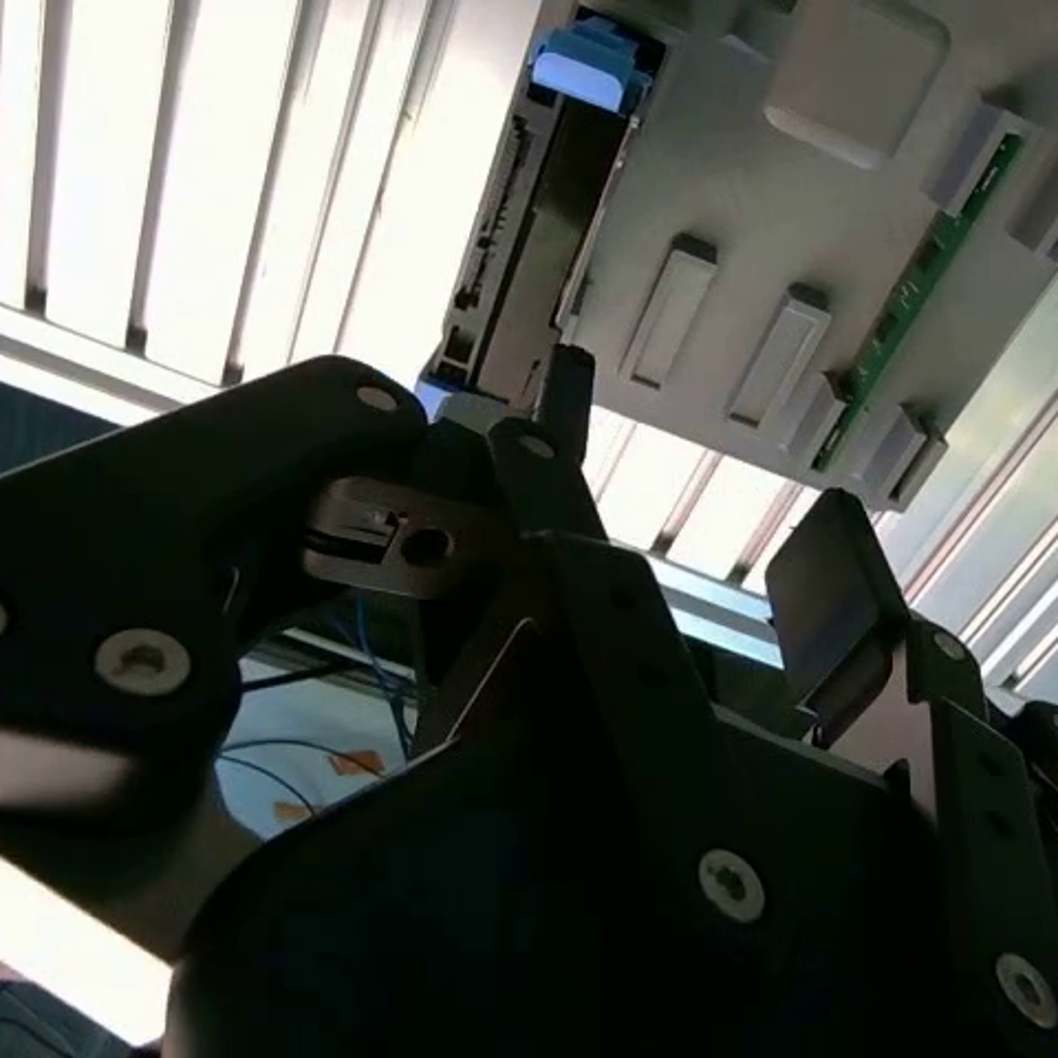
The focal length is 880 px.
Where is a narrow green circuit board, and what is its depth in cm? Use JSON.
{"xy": [948, 232], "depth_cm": 30.1}
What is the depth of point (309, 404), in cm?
10.0
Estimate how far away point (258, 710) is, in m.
1.45
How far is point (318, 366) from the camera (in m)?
0.11
